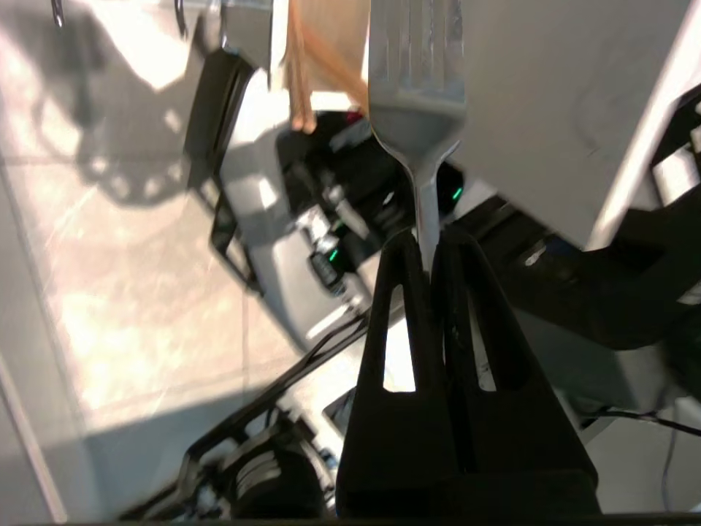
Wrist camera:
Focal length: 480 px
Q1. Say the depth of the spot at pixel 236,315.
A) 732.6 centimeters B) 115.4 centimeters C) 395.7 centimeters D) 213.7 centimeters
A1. B

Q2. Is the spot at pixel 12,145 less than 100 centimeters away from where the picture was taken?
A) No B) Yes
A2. B

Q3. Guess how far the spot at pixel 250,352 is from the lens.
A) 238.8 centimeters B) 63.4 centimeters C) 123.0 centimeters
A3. C

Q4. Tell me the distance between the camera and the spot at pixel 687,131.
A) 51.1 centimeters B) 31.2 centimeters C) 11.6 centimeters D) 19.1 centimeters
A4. A

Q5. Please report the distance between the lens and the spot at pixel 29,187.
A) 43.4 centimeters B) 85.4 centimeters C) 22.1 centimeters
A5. B

